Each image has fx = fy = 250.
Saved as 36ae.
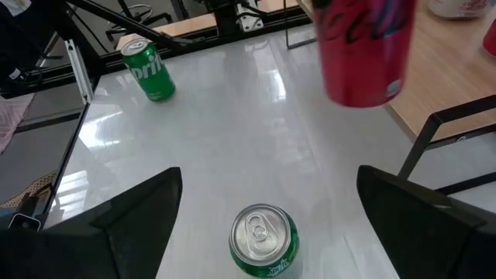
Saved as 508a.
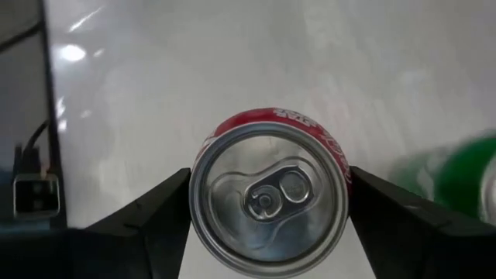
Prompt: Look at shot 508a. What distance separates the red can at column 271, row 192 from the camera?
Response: 91 mm

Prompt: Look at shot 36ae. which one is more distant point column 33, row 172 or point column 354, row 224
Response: point column 33, row 172

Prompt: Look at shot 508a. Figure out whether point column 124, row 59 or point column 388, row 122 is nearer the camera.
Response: point column 388, row 122

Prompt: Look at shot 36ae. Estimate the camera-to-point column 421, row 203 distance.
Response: 72 mm

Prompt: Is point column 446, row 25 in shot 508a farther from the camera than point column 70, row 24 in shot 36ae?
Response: no

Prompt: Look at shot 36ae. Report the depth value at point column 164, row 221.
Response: 88 mm

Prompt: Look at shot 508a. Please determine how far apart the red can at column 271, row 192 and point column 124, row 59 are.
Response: 307 mm

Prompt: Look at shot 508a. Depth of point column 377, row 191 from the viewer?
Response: 80 mm

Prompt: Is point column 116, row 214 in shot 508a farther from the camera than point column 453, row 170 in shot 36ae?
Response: no

